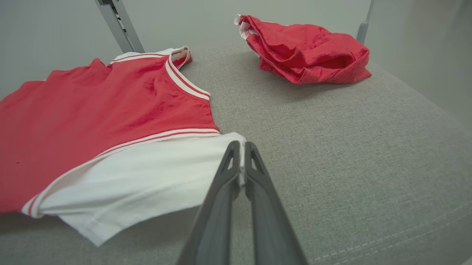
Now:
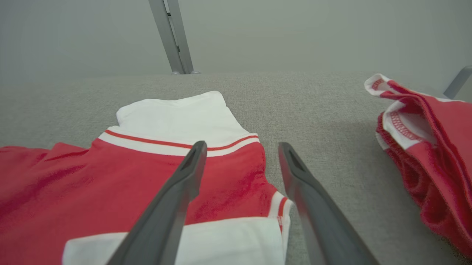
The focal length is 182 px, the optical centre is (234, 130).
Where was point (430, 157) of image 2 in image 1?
[253, 38]
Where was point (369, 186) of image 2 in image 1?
[247, 71]
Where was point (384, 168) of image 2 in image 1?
[257, 64]
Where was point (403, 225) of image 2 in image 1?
[260, 79]
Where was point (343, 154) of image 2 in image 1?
[236, 64]
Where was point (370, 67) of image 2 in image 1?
hidden
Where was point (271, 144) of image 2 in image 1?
[197, 69]
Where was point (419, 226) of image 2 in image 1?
[268, 77]
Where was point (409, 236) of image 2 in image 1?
[262, 81]
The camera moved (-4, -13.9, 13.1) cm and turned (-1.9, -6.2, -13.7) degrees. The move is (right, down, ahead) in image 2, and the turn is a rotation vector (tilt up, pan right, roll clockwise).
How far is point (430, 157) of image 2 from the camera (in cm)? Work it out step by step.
In image 1: (253, 38)
Lens distortion: too large to triangulate
Estimated depth ≈ 10.7 cm
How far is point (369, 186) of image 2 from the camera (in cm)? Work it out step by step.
In image 1: (247, 71)
Lens distortion: small
Corrected for the turn = (247, 71) rotated by (1.9, 6.2, 13.7) degrees = (282, 70)
Shift in y = 70 - 186 = -116 px
Pixels from centre = 70 - 130 = -60 px
Depth = (focal length × move down - pixels from centre × move ahead) / shift = (182 × (-13.9) - (-60) × 13.1) / (-116) = (-2529.8 - (-786)) / (-116) = -1743.8 / (-116) = 15.0 cm
